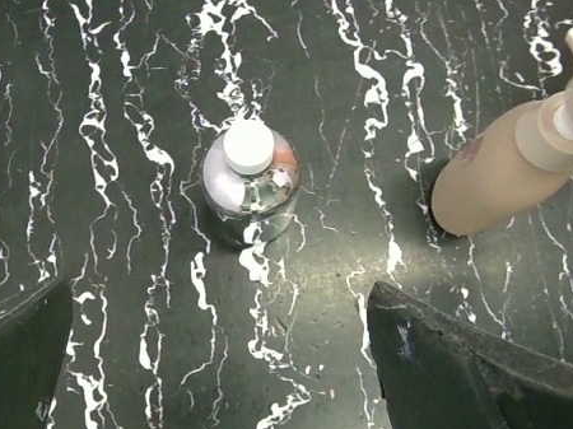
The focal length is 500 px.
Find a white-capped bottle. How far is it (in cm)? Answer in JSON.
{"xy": [250, 173], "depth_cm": 31.8}
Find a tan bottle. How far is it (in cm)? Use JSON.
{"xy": [532, 148], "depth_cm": 30.9}
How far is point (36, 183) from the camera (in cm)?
49.3
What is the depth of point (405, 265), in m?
0.448
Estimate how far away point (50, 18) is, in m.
0.532
